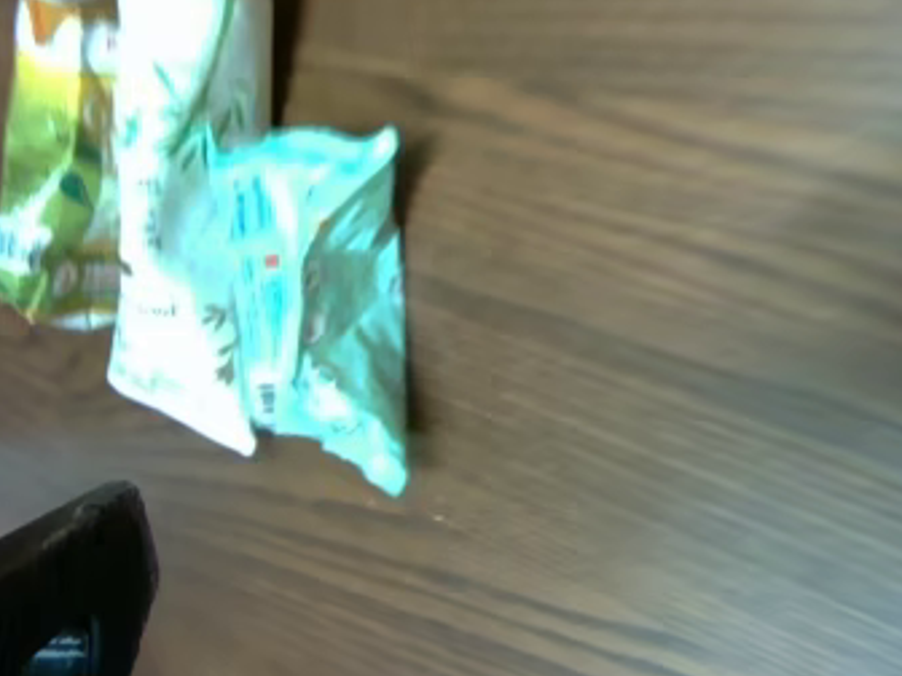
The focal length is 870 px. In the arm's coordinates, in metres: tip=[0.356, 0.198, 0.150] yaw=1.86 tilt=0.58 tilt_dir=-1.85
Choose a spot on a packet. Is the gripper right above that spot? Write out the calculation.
Packet: pixel (55, 221)
Spot straight below the gripper: (857, 279)
Error right in the image ≈ -0.286 m
Error up in the image ≈ 0.001 m
Image right, in the arm's axes = (cos(yaw), sin(yaw)) = (cos(1.86), sin(1.86)) = (-0.285, 0.958)
Image up, in the arm's axes = (-sin(yaw), cos(yaw)) = (-0.958, -0.285)
Move = error right × image right + error up × image up = -0.286 × (-0.285, 0.958) + 0.001 × (-0.958, -0.285) = (0.081, -0.274) m
New position = tip + move = (0.356, 0.198) + (0.081, -0.274) = (0.437, -0.076) m
Length of the move = √(0.081² + (-0.274)²) = 0.286 m
Lined up (within 0.02 m)? 0.286 ≥ 0.02, so no
